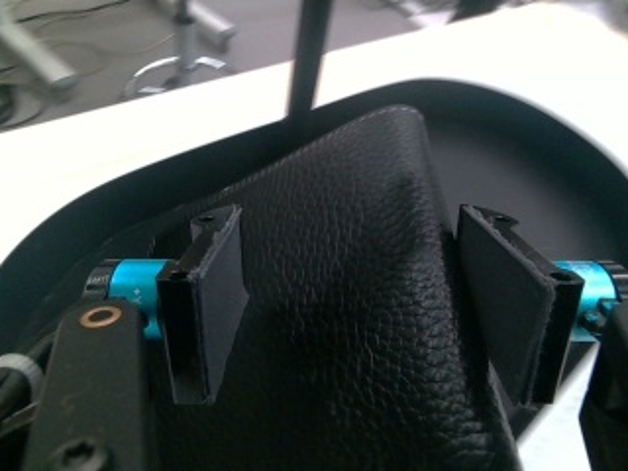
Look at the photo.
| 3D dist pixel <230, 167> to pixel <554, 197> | 18.0cm |
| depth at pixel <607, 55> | 39.9cm |
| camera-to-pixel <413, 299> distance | 9.8cm |
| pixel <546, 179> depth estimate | 24.6cm |
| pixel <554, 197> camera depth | 24.0cm |
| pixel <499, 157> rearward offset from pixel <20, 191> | 6.7cm |
